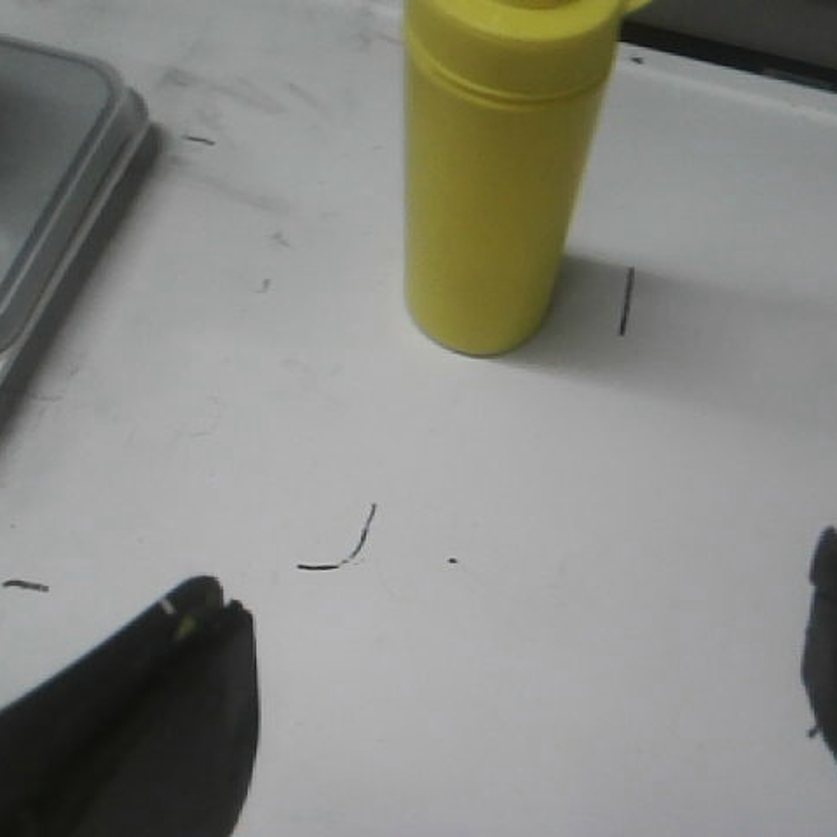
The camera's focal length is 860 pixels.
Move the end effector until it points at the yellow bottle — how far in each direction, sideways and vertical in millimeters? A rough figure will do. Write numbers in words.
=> Left by four millimetres, then up by seventy-one millimetres.
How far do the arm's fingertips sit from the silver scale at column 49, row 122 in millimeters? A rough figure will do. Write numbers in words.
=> Three hundred twenty-five millimetres.
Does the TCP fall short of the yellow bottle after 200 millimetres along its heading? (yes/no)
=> No.
